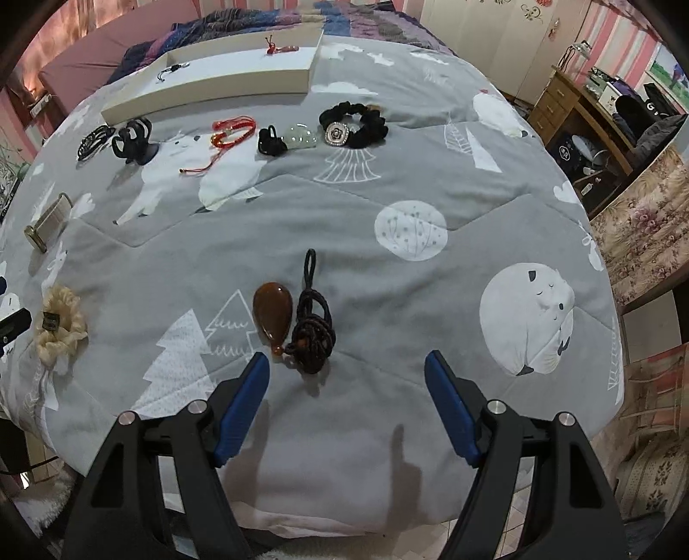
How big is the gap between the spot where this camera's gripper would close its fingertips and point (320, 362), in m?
0.017

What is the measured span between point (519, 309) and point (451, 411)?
0.134 metres

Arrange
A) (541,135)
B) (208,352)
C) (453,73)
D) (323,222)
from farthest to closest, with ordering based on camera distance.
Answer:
(541,135), (453,73), (323,222), (208,352)

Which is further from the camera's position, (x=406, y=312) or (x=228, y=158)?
(x=228, y=158)

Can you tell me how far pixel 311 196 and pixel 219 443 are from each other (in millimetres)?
175

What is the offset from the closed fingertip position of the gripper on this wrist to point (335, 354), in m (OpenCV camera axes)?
(-0.007, 0.006, 0.023)

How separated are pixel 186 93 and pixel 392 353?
37.1 centimetres

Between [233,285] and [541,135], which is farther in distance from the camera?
[541,135]

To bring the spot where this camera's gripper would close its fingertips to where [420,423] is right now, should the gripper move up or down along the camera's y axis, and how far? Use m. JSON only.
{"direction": "down", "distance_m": 0.049}

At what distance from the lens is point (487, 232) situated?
0.653ft

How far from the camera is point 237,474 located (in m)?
0.117

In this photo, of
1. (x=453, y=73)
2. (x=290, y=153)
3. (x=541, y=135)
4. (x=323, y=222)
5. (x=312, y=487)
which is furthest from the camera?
(x=541, y=135)

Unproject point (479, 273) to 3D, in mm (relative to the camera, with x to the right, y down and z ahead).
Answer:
(101, -7, 182)

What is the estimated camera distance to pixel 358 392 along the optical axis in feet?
0.477

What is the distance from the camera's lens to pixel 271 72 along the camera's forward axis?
0.223 metres

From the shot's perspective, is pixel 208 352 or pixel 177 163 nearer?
pixel 208 352

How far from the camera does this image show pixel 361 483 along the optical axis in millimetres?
123

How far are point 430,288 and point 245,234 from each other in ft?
0.441

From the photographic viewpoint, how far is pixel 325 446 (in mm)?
131

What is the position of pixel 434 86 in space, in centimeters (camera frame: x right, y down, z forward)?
(13.1, -28.9, 29.6)

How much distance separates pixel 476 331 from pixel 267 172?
0.203 m

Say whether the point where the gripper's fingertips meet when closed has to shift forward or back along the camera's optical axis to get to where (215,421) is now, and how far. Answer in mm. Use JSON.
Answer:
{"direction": "back", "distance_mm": 60}

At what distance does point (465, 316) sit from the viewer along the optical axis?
0.168m

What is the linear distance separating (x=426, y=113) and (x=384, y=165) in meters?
0.122

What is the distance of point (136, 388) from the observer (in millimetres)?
126

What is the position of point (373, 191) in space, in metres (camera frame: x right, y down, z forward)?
(0.022, -0.072, 0.202)

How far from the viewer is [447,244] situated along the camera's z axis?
0.189 meters
